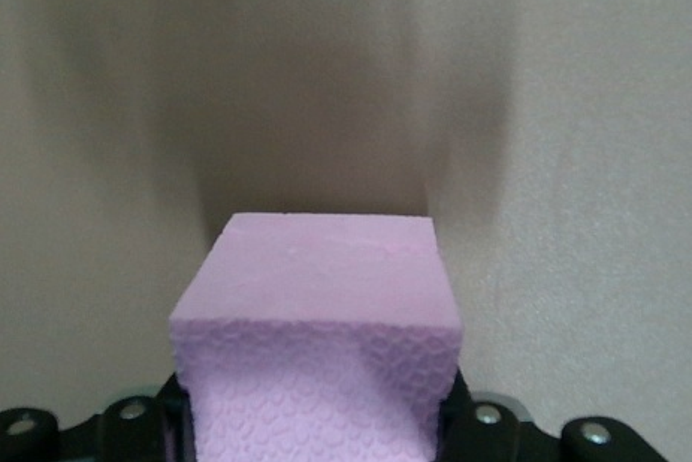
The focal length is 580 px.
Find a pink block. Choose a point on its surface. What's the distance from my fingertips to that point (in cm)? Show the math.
Where the fingertips would meet: at (325, 379), depth ≈ 16.4 cm
Pink block: at (316, 325), depth ≈ 11.5 cm
Ahead = object depth - fingertip depth = 11.5 - 16.4 = -4.9 cm
Right of the fingertips ≈ 0.1 cm
Down from the fingertips ≈ -2.9 cm
Total distance = sqrt(ahead^2 + right^2 + down^2) = sqrt((-4.9)^2 + 0.1^2 + (-2.9)^2) = 5.7 cm
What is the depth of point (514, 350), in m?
0.185
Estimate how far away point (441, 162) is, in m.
0.172
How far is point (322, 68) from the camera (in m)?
0.169
